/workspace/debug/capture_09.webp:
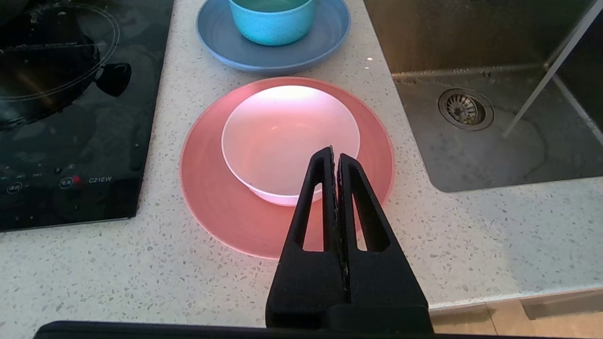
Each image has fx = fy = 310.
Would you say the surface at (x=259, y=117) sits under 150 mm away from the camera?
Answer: no
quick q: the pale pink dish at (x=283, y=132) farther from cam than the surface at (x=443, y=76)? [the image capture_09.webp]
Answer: no
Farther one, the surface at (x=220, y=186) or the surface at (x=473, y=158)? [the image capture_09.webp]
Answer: the surface at (x=473, y=158)
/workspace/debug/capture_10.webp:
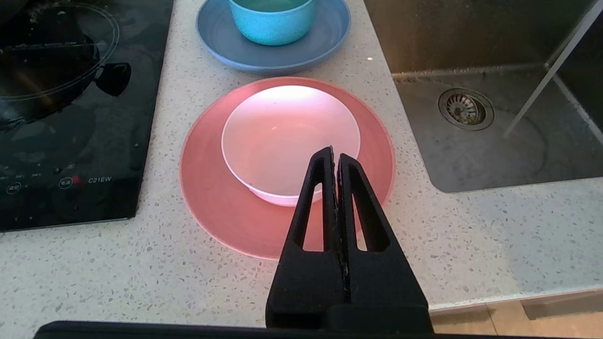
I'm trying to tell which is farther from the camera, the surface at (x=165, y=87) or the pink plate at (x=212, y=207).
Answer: the surface at (x=165, y=87)
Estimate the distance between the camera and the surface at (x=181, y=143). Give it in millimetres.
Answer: 294 mm
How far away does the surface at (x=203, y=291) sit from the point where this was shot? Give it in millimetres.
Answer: 234 mm
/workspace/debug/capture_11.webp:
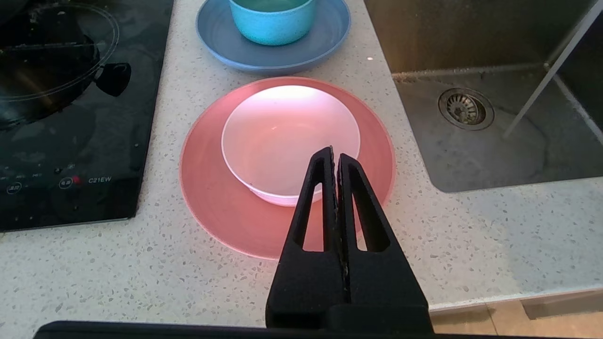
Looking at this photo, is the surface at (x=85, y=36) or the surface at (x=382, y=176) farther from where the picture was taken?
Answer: the surface at (x=85, y=36)
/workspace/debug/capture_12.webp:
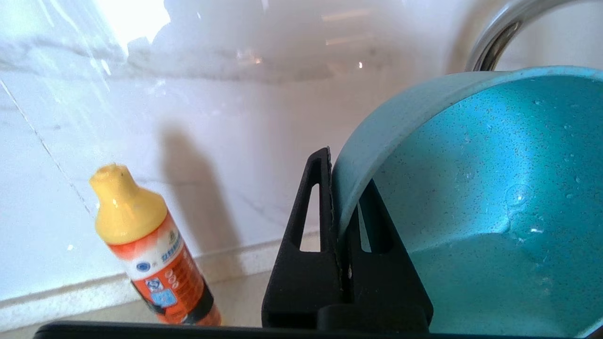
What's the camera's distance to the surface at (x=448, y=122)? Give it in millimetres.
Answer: 140 mm
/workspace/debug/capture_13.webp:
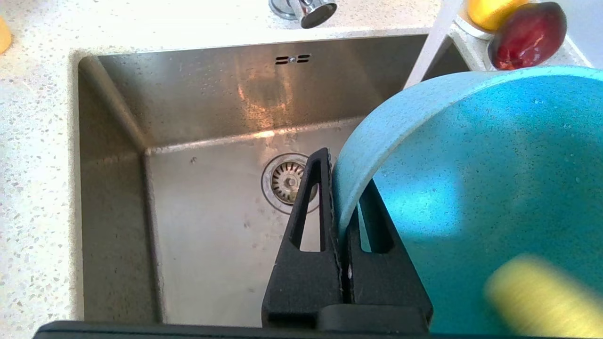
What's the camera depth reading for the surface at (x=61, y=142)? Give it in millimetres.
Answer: 268 mm
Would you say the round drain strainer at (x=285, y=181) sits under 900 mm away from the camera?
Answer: yes
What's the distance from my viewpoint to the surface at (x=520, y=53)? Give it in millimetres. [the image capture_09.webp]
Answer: 622 mm
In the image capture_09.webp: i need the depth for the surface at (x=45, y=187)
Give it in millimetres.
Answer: 264 mm
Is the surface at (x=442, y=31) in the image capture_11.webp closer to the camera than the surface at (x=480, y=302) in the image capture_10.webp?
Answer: no
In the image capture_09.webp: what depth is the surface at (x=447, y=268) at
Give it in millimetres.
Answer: 251 mm
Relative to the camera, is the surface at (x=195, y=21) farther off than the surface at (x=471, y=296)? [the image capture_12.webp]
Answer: yes
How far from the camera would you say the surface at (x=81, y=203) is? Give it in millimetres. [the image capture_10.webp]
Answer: 259 mm
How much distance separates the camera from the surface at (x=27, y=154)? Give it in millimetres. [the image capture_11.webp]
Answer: 279 mm
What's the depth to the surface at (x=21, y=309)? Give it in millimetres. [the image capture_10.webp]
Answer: 224 mm
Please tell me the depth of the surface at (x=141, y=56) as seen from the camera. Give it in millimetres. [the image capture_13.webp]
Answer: 332 mm
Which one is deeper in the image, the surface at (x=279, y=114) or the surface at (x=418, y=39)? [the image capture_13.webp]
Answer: the surface at (x=279, y=114)
